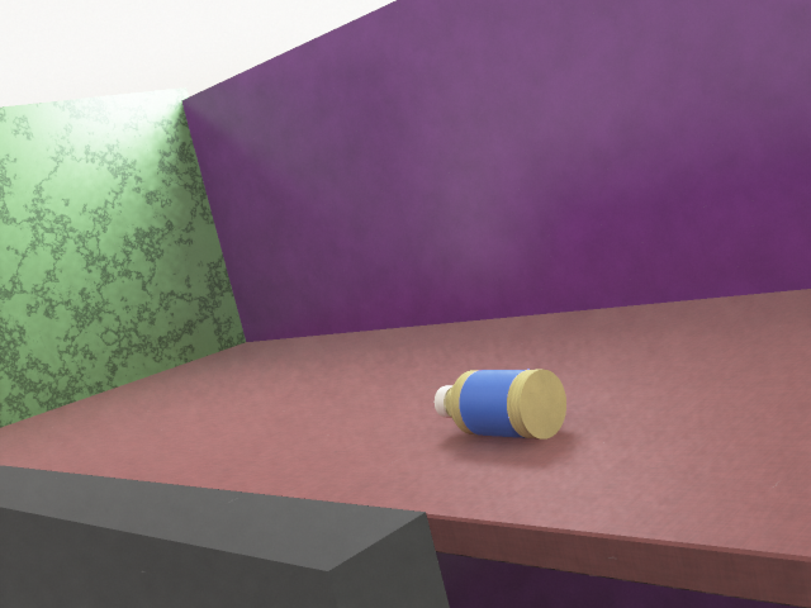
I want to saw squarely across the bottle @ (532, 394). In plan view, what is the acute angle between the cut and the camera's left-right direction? 40°
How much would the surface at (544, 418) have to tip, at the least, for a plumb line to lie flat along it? 0°
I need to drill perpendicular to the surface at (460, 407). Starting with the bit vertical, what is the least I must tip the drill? 79°
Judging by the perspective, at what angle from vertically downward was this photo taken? 83°
